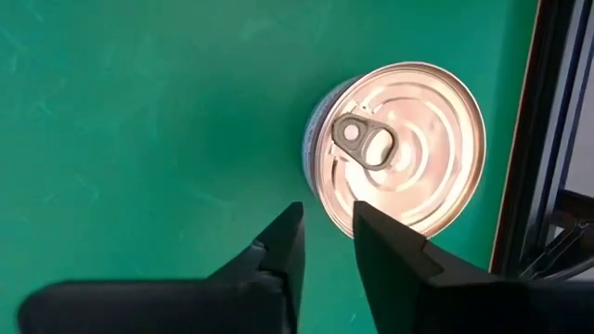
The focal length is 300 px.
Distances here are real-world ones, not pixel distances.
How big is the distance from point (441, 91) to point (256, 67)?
0.09 meters

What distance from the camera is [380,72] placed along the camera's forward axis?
127 mm

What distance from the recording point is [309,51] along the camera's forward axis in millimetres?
161

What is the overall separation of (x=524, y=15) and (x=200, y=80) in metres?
0.20

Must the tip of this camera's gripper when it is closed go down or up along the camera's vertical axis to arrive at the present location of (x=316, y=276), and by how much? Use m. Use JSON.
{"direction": "down", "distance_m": 0.051}

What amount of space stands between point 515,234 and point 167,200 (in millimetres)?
229

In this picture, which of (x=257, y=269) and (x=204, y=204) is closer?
(x=257, y=269)

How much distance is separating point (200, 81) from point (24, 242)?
0.12m

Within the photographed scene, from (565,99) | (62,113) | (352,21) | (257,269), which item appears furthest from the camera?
(565,99)

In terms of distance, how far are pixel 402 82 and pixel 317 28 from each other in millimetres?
57

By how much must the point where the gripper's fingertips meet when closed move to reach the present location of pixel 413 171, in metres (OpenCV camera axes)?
(0.045, -0.016, 0.033)

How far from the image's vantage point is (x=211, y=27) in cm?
14.8

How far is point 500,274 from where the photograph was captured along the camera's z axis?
0.710 ft

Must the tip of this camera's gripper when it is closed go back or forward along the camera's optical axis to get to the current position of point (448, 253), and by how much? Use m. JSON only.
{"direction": "back", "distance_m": 0.042}

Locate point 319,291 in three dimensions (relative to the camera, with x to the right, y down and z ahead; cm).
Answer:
(1.5, 8.0, 19.3)

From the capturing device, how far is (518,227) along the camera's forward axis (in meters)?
0.21

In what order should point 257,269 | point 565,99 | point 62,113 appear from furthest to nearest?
point 565,99, point 62,113, point 257,269

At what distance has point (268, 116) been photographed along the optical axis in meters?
0.16

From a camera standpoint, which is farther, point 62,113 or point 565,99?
point 565,99

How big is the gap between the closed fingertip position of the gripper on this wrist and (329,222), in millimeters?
77

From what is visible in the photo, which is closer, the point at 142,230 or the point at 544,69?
the point at 142,230

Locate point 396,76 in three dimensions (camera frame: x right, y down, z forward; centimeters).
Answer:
(4.4, -3.9, 13.0)

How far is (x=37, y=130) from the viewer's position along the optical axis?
0.14 meters

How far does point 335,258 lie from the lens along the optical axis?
0.19 meters

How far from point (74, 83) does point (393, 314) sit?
0.531ft

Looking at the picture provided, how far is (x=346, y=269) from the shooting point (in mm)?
194

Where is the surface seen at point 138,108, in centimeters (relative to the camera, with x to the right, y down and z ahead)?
(-7.7, -2.9, 14.8)
